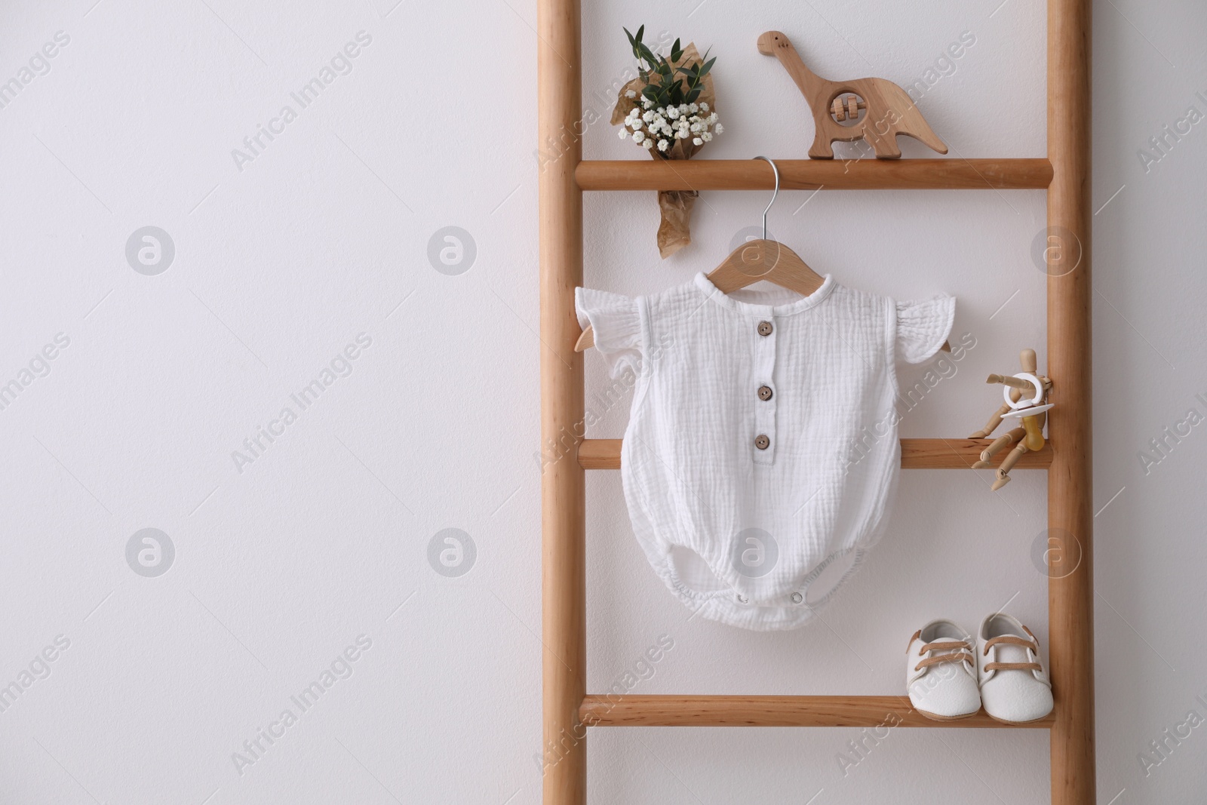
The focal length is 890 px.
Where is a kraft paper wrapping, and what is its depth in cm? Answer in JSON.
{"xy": [677, 151], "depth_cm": 67.9}
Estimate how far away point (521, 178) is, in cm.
72.0
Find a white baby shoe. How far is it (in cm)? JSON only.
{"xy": [1011, 671], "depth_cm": 64.8}
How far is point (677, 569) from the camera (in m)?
0.673
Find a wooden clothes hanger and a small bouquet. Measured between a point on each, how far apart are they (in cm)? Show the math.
Wooden clothes hanger: pixel (756, 269), depth ≈ 66.5 cm
Small bouquet: pixel (667, 122), depth ≈ 66.4 cm
Offset across the image ≈ 12.8 cm
Depth offset = 66.5 - 66.4 = 0.1 cm
Total distance = sqrt(offset across the image^2 + depth offset^2) = sqrt(12.8^2 + 0.1^2) = 12.8 cm
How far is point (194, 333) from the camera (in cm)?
73.3
